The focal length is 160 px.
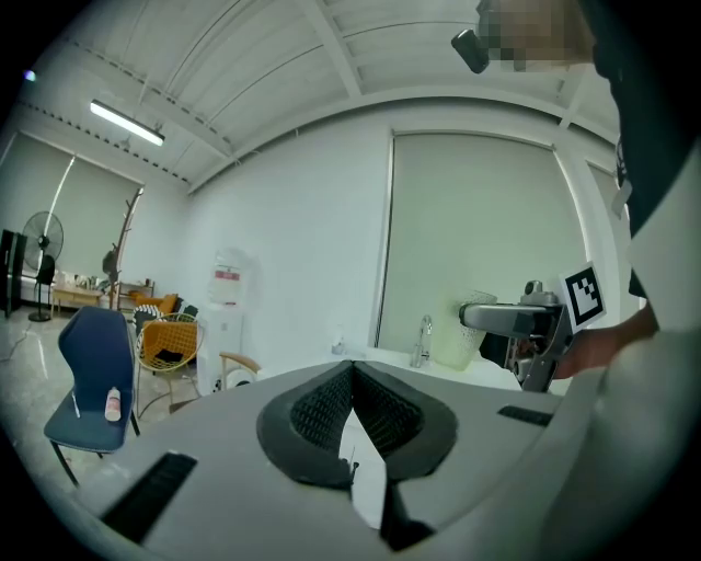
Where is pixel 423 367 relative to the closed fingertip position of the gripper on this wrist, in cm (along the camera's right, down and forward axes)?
(32.9, 36.6, 58.1)

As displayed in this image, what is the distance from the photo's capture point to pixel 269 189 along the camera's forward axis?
55.44 inches

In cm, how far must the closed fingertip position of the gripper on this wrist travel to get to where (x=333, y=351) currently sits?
77.2

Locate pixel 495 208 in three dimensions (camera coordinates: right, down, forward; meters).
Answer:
(0.978, -0.480, 0.864)

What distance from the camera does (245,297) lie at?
1.251 m

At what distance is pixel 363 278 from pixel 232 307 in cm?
108.8

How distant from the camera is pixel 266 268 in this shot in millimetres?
1213

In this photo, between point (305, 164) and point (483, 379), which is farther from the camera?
point (305, 164)

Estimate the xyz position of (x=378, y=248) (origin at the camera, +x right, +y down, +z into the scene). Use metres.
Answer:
(0.151, -0.176, 0.923)

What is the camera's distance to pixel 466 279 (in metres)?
0.880

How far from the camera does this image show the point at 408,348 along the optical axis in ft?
3.007

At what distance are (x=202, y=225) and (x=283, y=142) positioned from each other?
5.635ft

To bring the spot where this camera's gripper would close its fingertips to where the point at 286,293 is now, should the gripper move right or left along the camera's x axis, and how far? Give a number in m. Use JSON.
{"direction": "left", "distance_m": 0.465}

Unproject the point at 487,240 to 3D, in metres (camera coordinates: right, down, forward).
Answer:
(0.864, -0.246, 0.863)

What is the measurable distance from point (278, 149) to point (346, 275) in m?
1.789

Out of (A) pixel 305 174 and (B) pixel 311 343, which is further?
(A) pixel 305 174

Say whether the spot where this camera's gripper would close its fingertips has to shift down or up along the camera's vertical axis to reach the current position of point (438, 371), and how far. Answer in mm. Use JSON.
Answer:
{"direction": "down", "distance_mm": 368}

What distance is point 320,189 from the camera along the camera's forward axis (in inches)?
45.97

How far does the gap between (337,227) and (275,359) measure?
1022mm

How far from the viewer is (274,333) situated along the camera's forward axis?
108.5cm

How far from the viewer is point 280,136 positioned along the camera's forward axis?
60.45 inches

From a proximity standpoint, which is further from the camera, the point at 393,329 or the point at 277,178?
the point at 277,178

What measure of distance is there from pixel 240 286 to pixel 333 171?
1.212m

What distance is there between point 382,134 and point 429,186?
1.953 ft

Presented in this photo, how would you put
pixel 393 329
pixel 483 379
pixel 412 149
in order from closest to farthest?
pixel 483 379, pixel 393 329, pixel 412 149

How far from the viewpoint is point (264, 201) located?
1.398m

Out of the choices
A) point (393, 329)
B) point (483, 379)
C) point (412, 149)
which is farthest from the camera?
point (412, 149)
